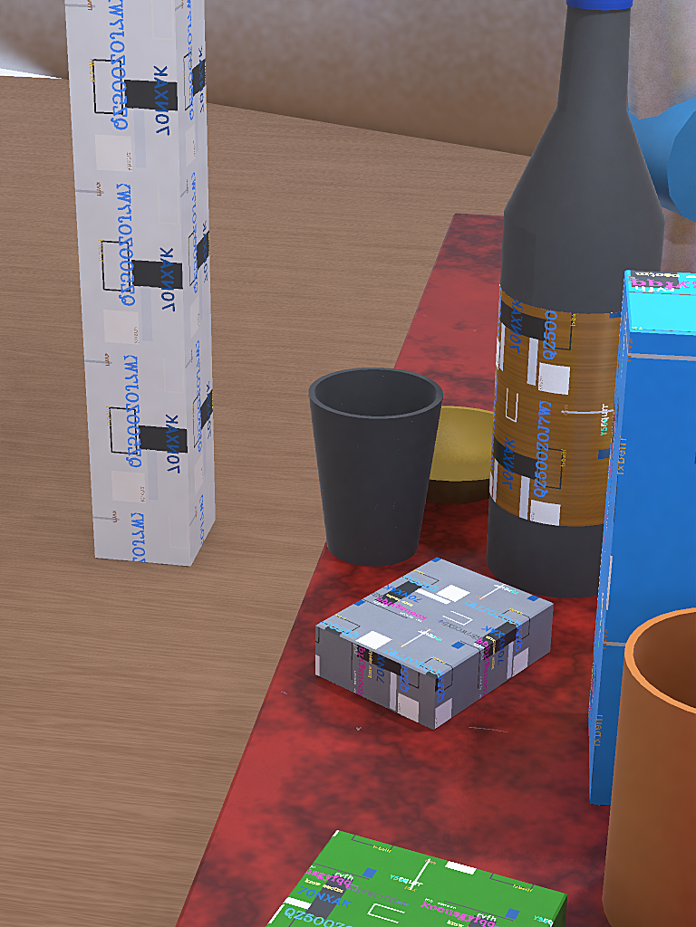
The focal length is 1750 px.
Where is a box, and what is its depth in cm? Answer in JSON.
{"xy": [433, 641], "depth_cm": 77.8}
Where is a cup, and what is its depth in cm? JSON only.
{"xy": [374, 460], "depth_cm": 86.6}
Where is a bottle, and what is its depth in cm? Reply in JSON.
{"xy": [567, 314], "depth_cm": 81.0}
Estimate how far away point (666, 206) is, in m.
1.126
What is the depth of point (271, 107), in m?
4.963
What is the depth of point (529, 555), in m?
0.868
